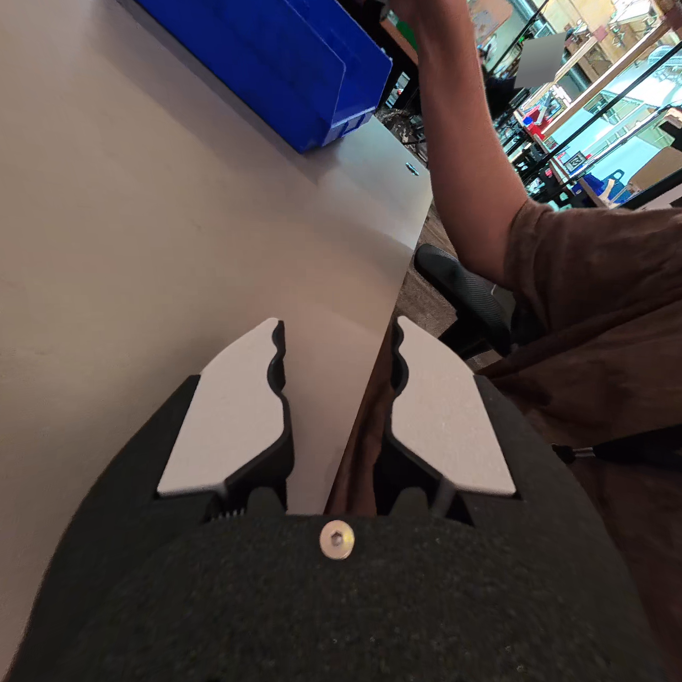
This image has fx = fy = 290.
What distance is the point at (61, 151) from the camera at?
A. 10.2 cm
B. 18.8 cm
B
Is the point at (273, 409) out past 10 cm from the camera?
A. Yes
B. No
B
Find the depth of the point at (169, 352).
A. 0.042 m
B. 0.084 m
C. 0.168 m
C
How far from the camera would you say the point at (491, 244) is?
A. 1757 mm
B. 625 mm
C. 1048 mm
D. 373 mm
D
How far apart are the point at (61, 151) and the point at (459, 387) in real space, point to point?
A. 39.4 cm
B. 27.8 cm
B
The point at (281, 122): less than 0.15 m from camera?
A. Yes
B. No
B
